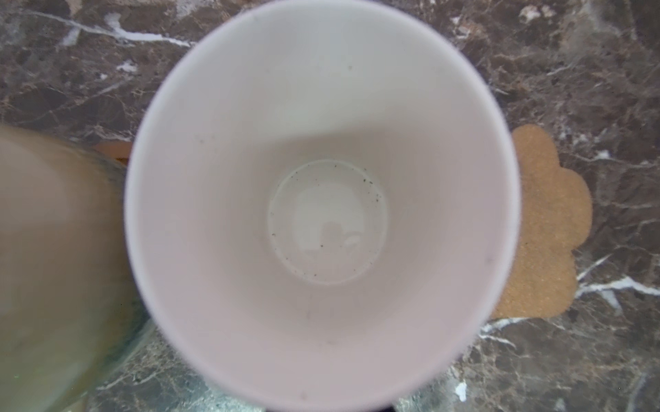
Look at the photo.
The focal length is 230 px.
Distance of the spot at pixel (x=580, y=321) from the lens?
Answer: 15.9 centimetres
Distance of the paw-shaped cork coaster @ (x=549, y=228) from the lens?
Answer: 15.5 centimetres
Distance of the spot at pixel (x=90, y=204) from the lens?
Answer: 7.3 centimetres
Distance of the spot at pixel (x=124, y=305) from the lens?
Answer: 7.9 centimetres
Distance of the spot at pixel (x=591, y=302) from the lens?
Answer: 16.0 centimetres
Distance of the spot at pixel (x=556, y=312) from the lens?
Answer: 15.2 centimetres
Say the depth of the spot at pixel (x=591, y=337).
Answer: 15.8 centimetres
Estimate the camera's range to the spot at pixel (x=587, y=336).
Answer: 15.8 centimetres
